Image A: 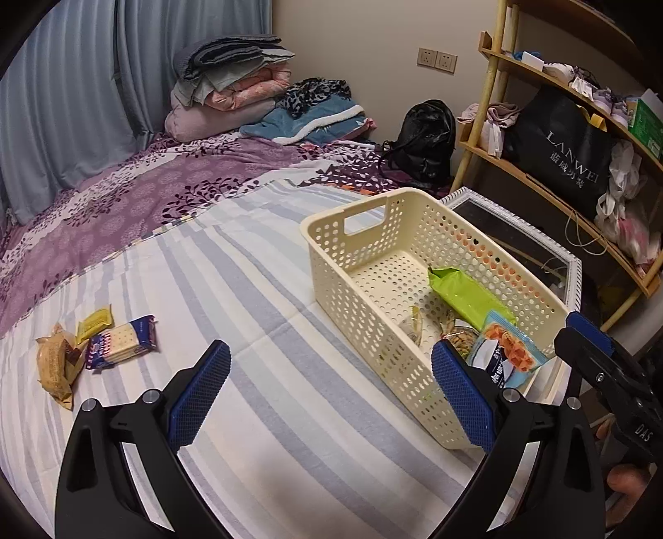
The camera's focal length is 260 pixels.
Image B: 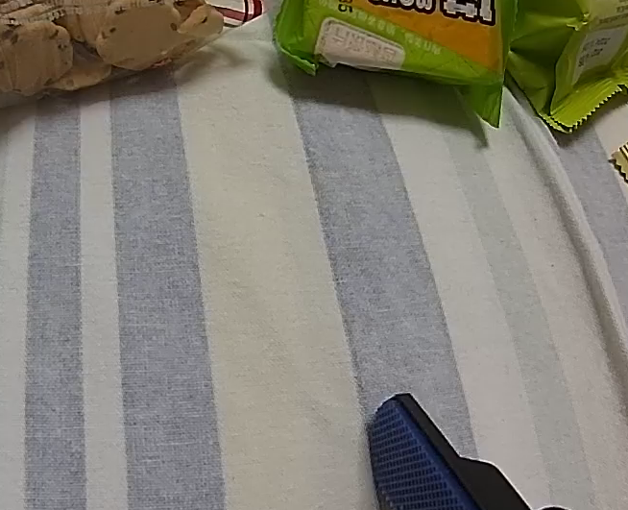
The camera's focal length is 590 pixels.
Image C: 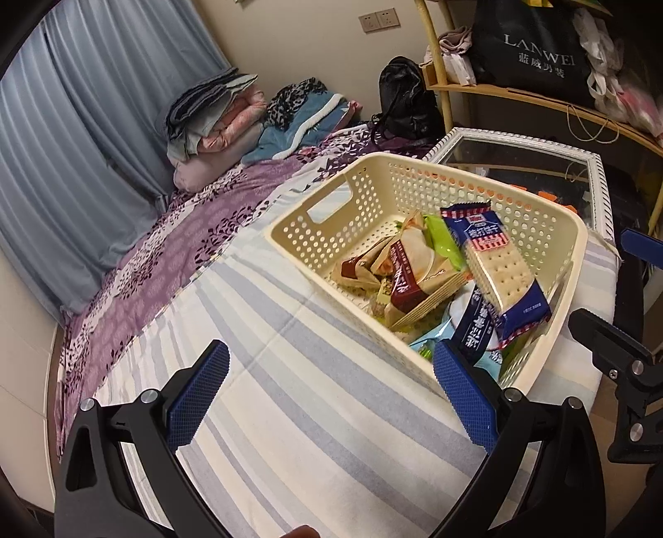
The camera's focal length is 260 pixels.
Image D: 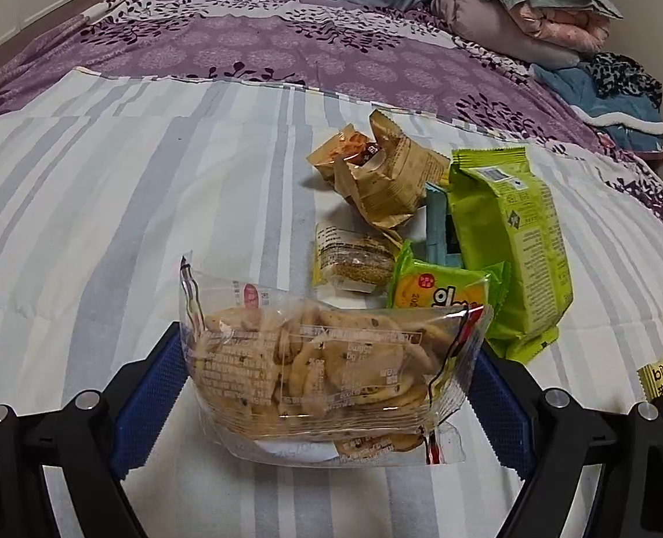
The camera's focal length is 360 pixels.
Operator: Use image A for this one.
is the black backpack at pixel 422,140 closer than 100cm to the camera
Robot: Yep.
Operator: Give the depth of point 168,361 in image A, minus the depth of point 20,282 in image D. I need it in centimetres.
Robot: 5.9cm.
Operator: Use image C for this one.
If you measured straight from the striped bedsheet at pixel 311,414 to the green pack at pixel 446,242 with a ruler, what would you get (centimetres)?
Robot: 21.9cm.
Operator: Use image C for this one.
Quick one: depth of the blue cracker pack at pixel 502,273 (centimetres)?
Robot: 15.3cm.
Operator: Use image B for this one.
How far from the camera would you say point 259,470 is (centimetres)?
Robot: 10.8cm.
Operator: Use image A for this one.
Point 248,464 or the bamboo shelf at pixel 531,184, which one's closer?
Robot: Point 248,464.
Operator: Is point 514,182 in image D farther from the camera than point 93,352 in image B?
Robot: Yep.
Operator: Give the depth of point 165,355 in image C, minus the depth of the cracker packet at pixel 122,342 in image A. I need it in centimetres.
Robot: 15.8cm.
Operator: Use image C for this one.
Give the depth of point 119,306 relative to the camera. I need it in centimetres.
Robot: 77.4cm.
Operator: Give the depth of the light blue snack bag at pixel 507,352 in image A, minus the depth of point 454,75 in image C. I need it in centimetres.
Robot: -29.0cm.
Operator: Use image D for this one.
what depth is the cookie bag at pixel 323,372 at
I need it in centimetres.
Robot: 9.8cm.
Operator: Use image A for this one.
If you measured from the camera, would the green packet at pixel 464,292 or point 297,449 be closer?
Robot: Point 297,449.
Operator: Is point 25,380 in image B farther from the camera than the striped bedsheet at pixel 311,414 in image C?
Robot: Nope.
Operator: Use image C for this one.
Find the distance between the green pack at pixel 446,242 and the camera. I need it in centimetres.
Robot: 22.6cm.
